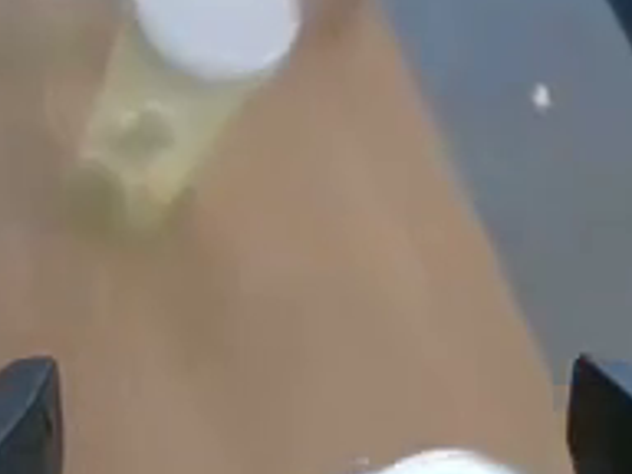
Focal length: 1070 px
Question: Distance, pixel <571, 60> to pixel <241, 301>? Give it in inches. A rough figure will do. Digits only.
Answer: 67

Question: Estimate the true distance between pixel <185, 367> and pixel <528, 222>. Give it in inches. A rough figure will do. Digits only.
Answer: 58

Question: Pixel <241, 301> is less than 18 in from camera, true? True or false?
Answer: true

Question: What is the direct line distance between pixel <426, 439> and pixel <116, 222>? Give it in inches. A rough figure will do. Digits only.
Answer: 3

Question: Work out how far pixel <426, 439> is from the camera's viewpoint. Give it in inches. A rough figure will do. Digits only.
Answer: 9

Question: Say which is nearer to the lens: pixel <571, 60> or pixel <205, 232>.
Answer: pixel <205, 232>

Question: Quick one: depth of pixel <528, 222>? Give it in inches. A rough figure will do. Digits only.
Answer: 64

